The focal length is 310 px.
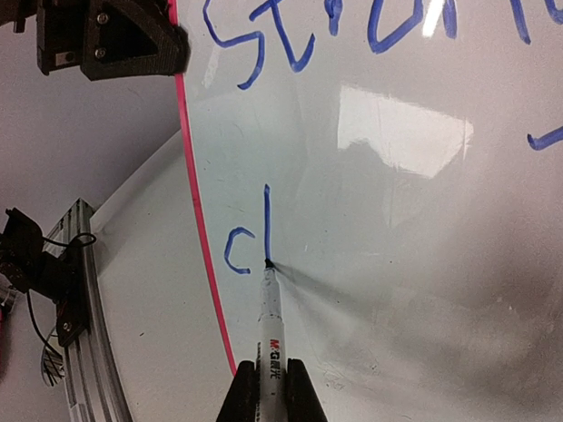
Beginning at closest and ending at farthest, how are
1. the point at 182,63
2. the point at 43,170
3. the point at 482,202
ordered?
the point at 482,202
the point at 182,63
the point at 43,170

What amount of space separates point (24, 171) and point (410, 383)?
642 millimetres

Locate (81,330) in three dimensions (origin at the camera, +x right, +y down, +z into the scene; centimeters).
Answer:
(-26.8, 16.1, 34.0)

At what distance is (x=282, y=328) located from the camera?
10.5 centimetres

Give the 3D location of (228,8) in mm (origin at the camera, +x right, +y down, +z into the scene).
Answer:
(-21, -81, 107)

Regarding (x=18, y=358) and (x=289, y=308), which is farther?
(x=18, y=358)

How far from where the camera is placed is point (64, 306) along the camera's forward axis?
0.370 meters

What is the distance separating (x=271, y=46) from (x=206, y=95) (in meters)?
0.041

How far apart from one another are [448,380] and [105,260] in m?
0.465

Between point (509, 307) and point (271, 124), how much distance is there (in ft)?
0.344

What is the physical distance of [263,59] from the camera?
106mm

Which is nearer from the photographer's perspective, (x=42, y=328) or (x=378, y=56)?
(x=378, y=56)

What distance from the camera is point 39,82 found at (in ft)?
1.257

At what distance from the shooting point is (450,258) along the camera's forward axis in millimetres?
88

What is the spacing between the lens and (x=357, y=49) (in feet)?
0.278

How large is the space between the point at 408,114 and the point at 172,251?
13.32 inches

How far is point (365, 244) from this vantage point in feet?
0.348

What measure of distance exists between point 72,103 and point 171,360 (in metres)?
0.452

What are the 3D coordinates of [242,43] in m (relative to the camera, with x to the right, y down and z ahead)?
(-0.015, -0.065, 0.109)

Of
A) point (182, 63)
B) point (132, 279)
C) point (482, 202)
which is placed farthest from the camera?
point (132, 279)

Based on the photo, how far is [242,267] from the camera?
0.501ft

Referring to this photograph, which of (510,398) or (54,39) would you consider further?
(54,39)

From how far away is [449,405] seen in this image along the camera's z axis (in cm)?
10.1
